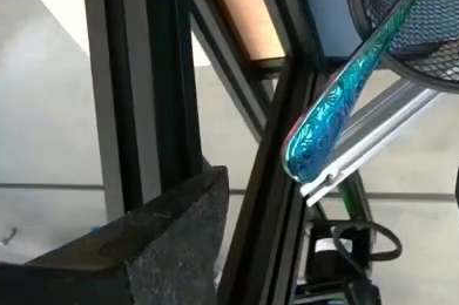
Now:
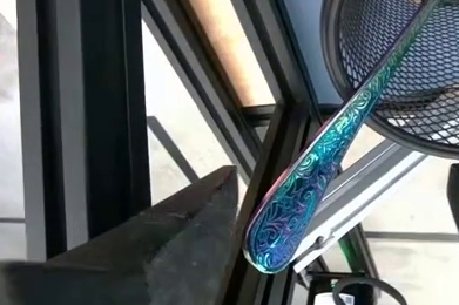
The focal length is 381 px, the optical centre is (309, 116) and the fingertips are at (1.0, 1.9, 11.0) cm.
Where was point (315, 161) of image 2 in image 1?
[340, 92]
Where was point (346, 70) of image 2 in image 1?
[366, 12]
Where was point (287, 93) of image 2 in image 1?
[296, 46]
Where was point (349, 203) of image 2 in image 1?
[357, 143]
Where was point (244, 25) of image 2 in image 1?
out of view
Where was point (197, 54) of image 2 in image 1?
[211, 8]
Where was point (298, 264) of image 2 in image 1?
[310, 199]
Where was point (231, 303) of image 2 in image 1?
[253, 239]
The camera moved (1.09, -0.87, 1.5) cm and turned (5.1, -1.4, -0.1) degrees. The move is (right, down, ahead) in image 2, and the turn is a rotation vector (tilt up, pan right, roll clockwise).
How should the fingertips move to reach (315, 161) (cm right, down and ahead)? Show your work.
Same point in image 1: (340, 92)
Lens distortion: small
Without the rotation = (340, 92) rotated by (-5.1, 1.4, 0.1) degrees = (349, 126)
Shift in y = 126 - 161 = -35 px
Pixels from centre = 126 - 116 = 10 px
Depth = (focal length · move down - pixels from centre · move ahead) / shift = (381 · (-0.87) - 10 · 1.5) / (-35) = (-331.47 - 15) / (-35) = -346.47 / (-35) = 9.9 cm
Right of the camera = (x - centre x) · depth / focal length = (315 - 309) · 9.9 / 381 = 0.2 cm
Down from the camera = (y - centre y) · depth / focal length = (161 - 116) · 9.9 / 381 = 1.2 cm
From the fingertips = (right, down, depth) - fingertips = (0.2, 1.2, 9.9) - (1.0, 1.9, 11.0) = (-0.8, -0.7, -1.1) cm
Between the fingers? maybe
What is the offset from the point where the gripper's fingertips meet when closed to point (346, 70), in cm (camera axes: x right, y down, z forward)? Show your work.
Same point in image 1: (366, 12)
Lens distortion: small
Without the rotation = (366, 12) rotated by (-5.1, 1.4, 0.1) degrees = (374, 47)
Shift in x = 374 - 346 = 28 px
Pixels from centre = 374 - 309 = 65 px
Depth = (focal length · move right - pixels from centre · move ahead) / shift = (381 · 1.09 - 65 · 1.5) / 28 = (415.29 - 97.5) / 28 = 317.79 / 28 = 11.3 cm
Right of the camera = (x - centre x) · depth / focal length = (346 - 309) · 11.3 / 381 = 1.1 cm
Down from the camera = (y - centre y) · depth / focal length = (70 - 116) · 11.3 / 381 = -1.4 cm
From the fingertips = (right, down, depth) - fingertips = (1.1, -1.4, 11.3) - (1.0, 1.9, 11.0) = (0.1, -3.3, 0.3) cm
Between the fingers? no
